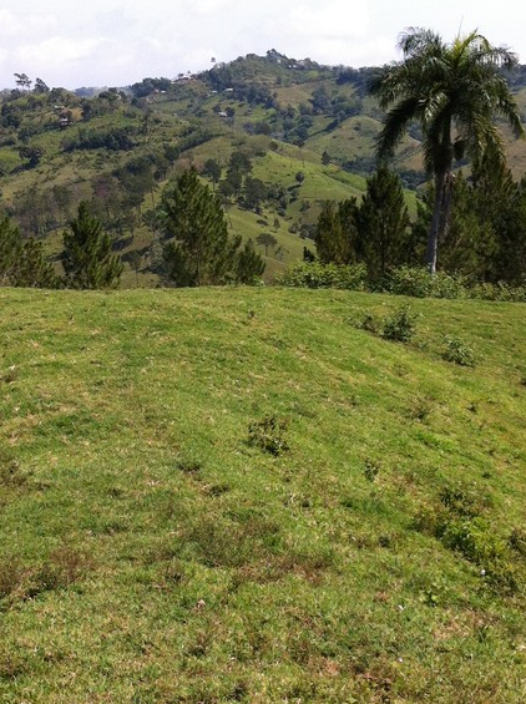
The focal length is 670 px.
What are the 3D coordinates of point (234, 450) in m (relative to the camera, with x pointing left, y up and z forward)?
(0.71, -2.53, 16.93)

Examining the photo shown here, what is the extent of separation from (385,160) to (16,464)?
124 feet

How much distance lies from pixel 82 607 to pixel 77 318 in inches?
714

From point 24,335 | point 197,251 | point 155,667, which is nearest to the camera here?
point 155,667

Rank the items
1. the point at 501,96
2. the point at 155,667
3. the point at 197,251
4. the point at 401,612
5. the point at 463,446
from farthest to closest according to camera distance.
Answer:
1. the point at 197,251
2. the point at 501,96
3. the point at 463,446
4. the point at 401,612
5. the point at 155,667

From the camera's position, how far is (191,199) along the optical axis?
236 ft

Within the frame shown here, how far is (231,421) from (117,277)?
60.3 meters

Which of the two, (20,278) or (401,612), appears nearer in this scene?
(401,612)

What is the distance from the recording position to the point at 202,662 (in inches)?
365

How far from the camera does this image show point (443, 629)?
35.2 feet

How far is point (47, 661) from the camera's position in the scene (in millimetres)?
9300

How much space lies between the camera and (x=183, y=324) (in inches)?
1036

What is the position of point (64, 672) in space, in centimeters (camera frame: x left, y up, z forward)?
(284, -454, 899)

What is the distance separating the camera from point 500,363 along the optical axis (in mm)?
30919

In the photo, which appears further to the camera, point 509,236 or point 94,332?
point 509,236

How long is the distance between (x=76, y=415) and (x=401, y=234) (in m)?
46.3

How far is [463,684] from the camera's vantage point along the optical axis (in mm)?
8956

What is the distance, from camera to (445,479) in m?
17.8

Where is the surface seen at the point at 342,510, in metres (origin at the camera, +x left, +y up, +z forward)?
(-1.80, -3.61, 14.91)

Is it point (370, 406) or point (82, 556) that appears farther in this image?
point (370, 406)

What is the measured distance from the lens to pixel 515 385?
28.9 m

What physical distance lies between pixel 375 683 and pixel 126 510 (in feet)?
22.2

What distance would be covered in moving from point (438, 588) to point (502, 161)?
114 feet
